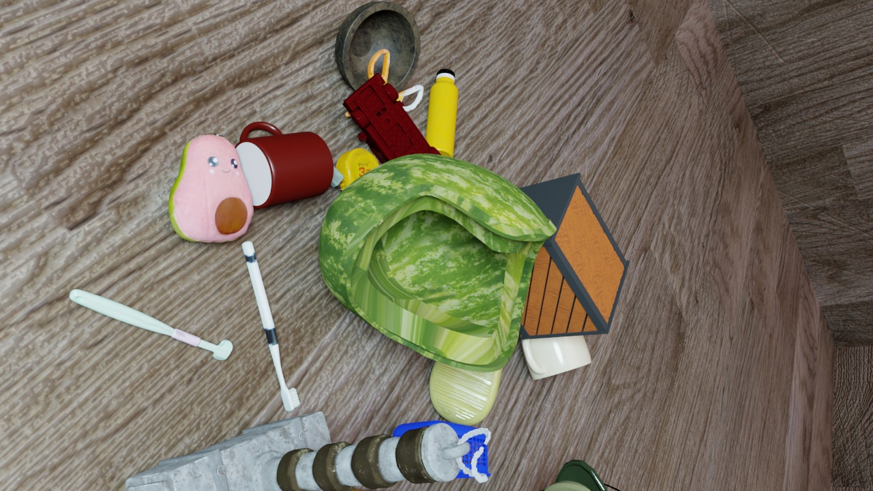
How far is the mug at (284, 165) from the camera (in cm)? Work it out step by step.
Opposite edges: (241, 162), (333, 162)
Real size ≈ 10.0 cm
Size in pixels = 333 - 241 = 92 px
Focal length ≈ 630 px
Depth = focal length × real size / size in pixels = 630 × 10.0 / 92 = 68.5 cm
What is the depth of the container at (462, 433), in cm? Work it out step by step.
Opposite edges: (392, 436), (487, 453)
Real size ≈ 11.9 cm
Size in pixels = √((487 - 392)² + (453 - 436)²) = 97 px
Depth = focal length × real size / size in pixels = 630 × 11.9 / 97 = 77.3 cm
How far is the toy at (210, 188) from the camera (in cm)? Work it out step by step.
Opposite edges: (210, 134), (210, 242)
Real size ≈ 10.7 cm
Size in pixels = 242 - 134 = 108 px
Depth = focal length × real size / size in pixels = 630 × 10.7 / 108 = 62.4 cm
